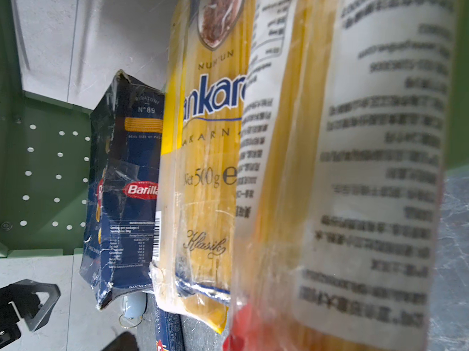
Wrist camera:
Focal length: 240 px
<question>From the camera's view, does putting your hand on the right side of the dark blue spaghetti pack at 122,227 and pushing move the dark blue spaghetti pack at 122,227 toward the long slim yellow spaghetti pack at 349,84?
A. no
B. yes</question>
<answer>A.</answer>
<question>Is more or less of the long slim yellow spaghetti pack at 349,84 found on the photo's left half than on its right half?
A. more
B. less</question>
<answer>B.</answer>
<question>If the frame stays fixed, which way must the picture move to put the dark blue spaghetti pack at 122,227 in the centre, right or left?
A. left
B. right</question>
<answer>B.</answer>
